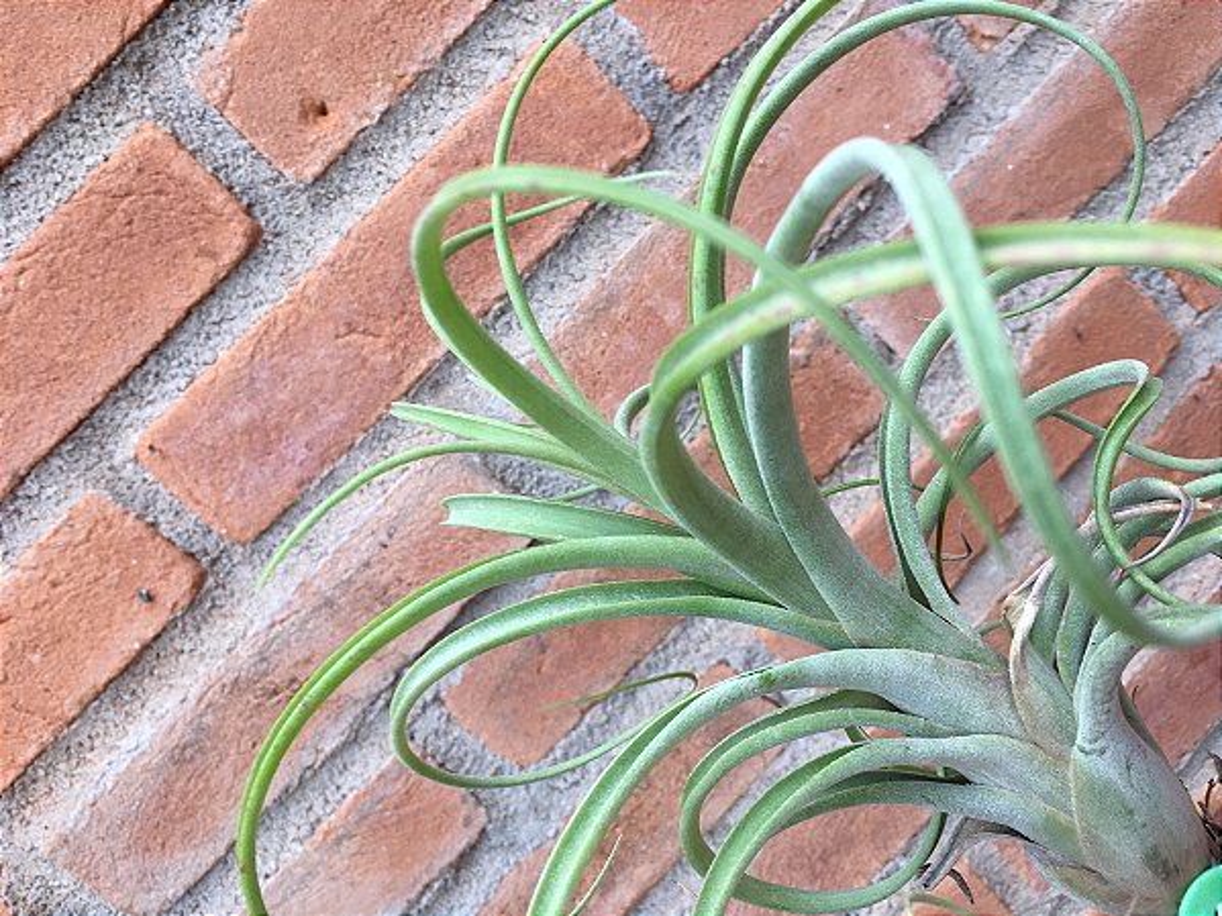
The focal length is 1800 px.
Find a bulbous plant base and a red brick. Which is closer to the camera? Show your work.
Bulbous plant base: pixel (1137, 827), depth ≈ 47.4 cm
Red brick: pixel (368, 317), depth ≈ 63.0 cm
Comparison: 47.4 < 63.0
Closer to the camera: bulbous plant base
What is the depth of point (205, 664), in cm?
63.6
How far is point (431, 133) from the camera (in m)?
0.628
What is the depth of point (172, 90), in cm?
60.9
